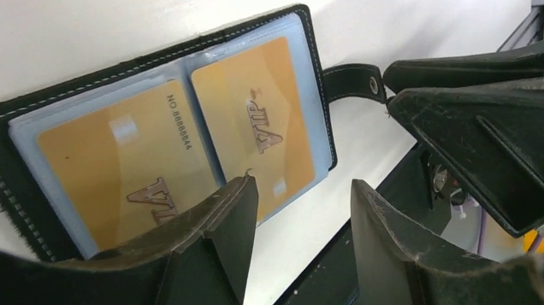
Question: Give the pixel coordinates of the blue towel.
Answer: I don't see any blue towel in this image.

Question: Give the pixel coordinates of the card holder.
Answer: (190, 105)

